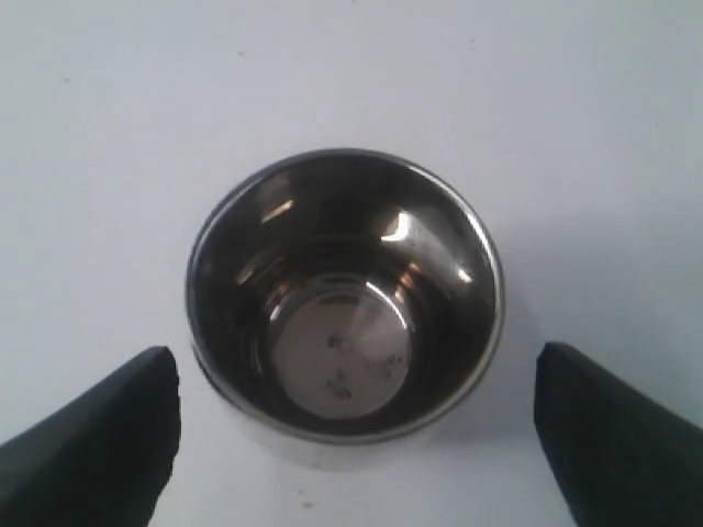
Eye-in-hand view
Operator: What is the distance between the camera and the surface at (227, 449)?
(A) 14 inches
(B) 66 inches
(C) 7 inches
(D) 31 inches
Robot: C
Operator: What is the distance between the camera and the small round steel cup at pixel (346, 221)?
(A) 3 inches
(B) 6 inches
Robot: B
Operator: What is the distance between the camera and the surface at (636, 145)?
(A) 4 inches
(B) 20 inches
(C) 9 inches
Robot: C
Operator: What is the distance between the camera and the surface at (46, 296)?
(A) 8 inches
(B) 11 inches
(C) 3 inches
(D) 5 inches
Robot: A
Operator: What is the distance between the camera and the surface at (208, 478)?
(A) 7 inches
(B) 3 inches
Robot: A
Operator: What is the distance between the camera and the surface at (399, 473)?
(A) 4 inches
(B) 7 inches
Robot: B
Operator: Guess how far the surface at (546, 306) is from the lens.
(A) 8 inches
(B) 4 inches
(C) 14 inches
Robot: A
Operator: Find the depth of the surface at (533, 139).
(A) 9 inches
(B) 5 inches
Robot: A
